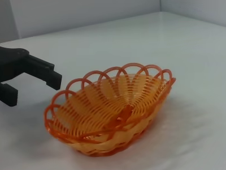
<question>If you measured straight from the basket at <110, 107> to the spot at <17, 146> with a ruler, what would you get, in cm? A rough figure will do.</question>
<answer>11 cm</answer>
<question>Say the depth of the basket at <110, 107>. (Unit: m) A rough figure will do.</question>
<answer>0.40 m</answer>
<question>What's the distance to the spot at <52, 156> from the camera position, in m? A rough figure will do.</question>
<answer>0.36 m</answer>
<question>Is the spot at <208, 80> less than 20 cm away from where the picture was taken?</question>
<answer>No</answer>
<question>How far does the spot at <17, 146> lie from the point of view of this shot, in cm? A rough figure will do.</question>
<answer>39 cm</answer>
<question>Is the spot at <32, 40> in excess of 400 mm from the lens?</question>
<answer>Yes</answer>
